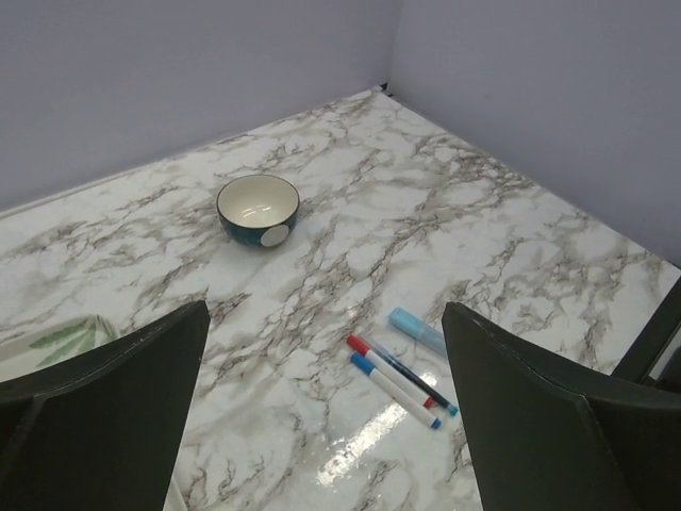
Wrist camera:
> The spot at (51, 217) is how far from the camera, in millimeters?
The camera is 603mm from the spot at (51, 217).
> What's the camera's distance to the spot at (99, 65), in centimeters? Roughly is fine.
About 57cm.
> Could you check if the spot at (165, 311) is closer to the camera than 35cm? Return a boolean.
False
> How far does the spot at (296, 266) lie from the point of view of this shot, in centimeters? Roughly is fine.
Depth: 58cm.
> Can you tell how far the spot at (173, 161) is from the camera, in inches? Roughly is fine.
Approximately 28in.
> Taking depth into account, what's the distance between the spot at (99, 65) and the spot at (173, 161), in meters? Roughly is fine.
Close to 0.18m.
